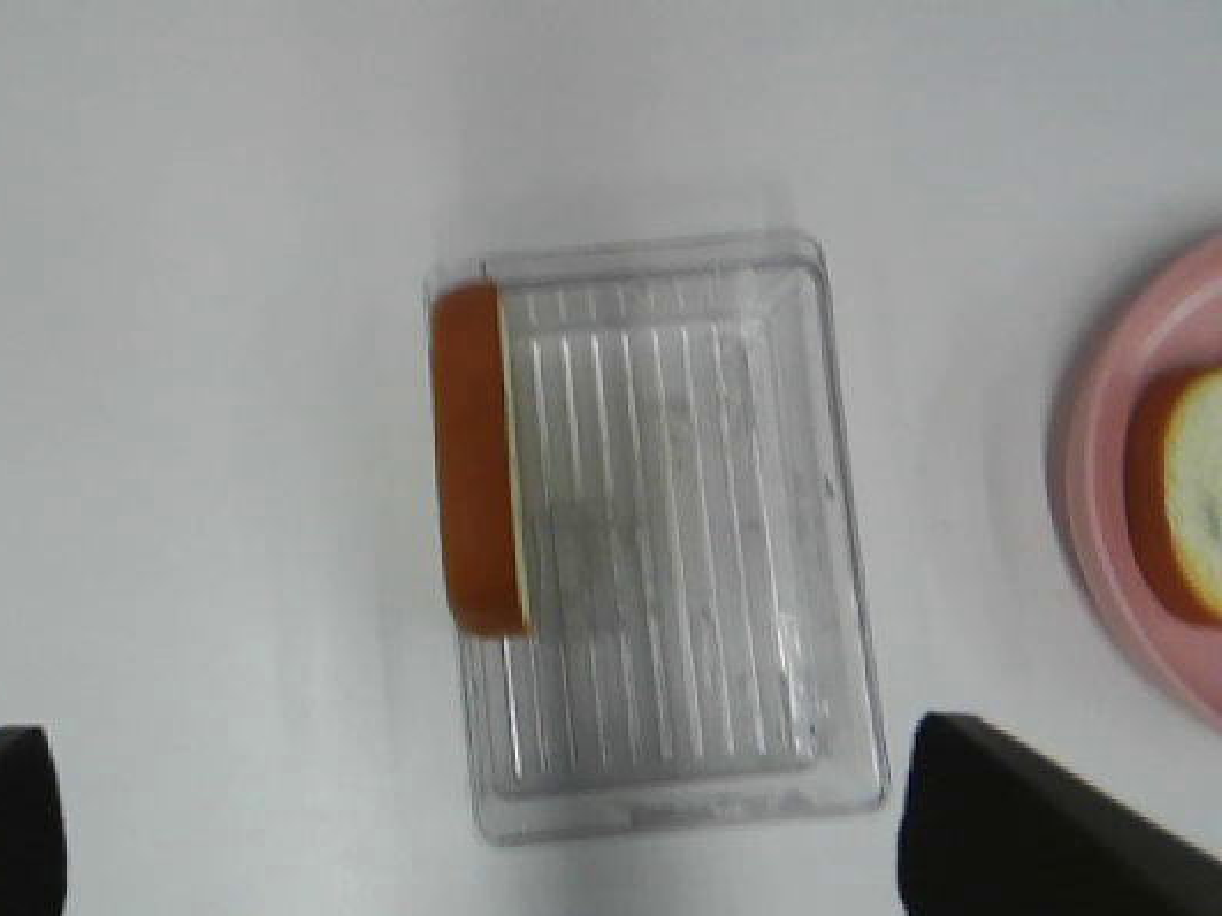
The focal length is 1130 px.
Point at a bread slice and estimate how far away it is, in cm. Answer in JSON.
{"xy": [1172, 454], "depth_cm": 39.4}
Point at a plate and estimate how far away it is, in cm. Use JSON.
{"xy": [1167, 332], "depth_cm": 41.7}
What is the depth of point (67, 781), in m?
0.40
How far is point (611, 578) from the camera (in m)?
0.41
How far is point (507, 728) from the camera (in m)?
0.41
